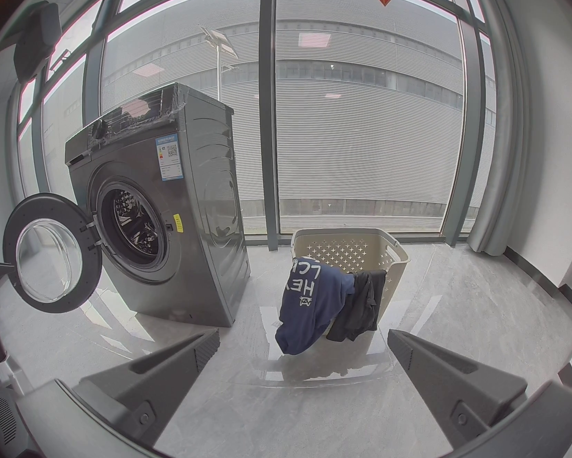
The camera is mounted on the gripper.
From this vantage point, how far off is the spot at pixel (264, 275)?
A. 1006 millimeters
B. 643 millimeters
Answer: A
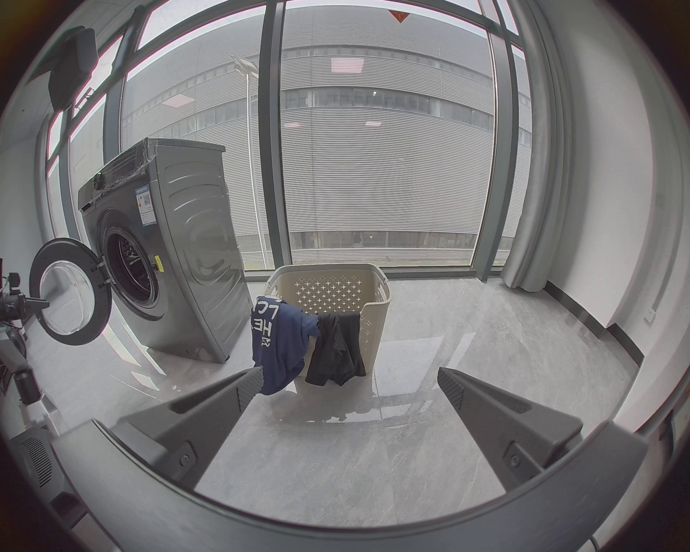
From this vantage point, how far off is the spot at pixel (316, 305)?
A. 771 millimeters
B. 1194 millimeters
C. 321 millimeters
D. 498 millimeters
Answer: A
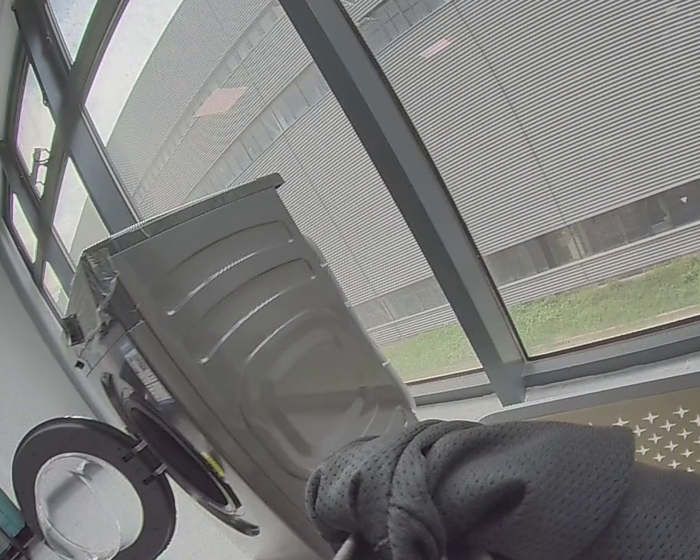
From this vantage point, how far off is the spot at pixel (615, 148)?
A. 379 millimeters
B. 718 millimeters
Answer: B
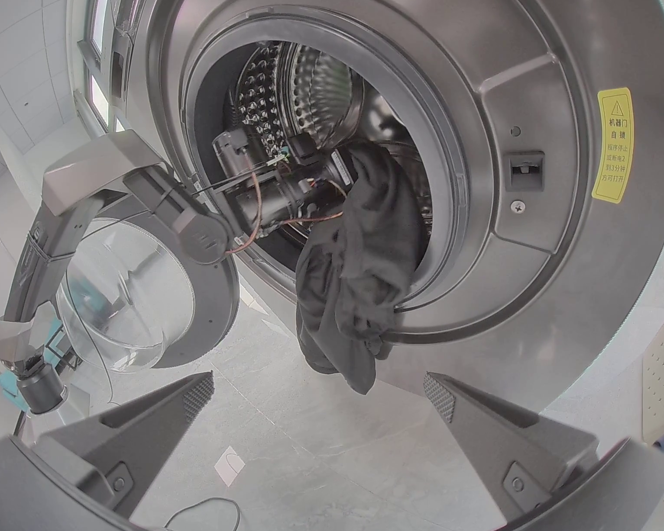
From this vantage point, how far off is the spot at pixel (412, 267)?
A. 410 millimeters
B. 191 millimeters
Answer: B
